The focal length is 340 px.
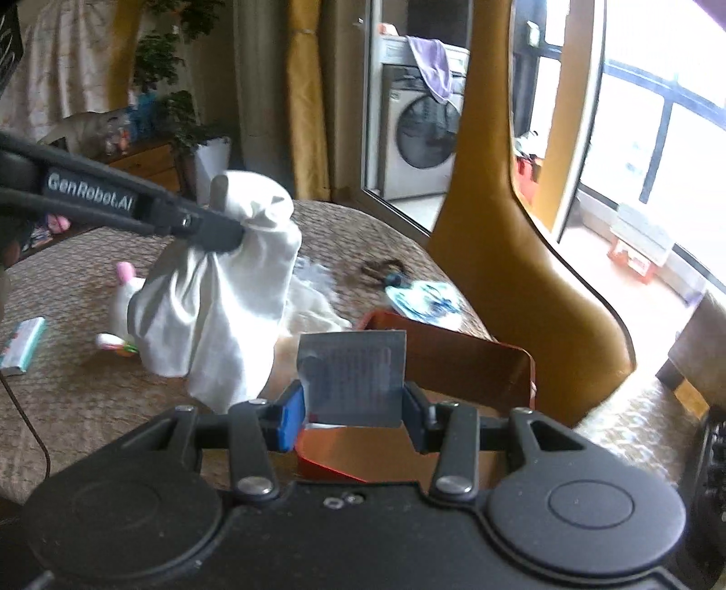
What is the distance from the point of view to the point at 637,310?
1287 millimetres

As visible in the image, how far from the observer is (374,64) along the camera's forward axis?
1276 mm

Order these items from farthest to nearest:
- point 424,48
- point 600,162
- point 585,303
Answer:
1. point 600,162
2. point 424,48
3. point 585,303

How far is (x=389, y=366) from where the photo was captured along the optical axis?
13.5cm

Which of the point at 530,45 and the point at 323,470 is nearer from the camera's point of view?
the point at 323,470

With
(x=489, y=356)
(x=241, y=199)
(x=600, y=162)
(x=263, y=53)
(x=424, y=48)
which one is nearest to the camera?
(x=241, y=199)

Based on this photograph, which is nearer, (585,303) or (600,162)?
(585,303)

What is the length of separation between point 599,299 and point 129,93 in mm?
2101

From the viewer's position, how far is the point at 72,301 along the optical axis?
1.446ft

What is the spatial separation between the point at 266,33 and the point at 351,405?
1.78m

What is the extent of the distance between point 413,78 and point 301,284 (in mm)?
1590

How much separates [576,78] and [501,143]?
11.54 inches

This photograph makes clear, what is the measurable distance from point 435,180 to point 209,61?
150.4 cm

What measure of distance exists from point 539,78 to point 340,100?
1.64 metres

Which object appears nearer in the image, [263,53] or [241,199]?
[241,199]

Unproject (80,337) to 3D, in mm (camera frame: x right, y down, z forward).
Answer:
(-415, 42, 380)

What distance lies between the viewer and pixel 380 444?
11.66 inches

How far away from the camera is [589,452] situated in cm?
6.3

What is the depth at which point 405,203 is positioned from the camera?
1.90m

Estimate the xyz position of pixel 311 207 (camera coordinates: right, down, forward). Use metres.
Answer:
(-0.094, -0.210, 0.675)

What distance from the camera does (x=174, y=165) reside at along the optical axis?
4.839ft

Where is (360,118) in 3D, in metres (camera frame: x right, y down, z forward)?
(0.013, -0.904, 1.427)

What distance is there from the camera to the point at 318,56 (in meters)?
1.28
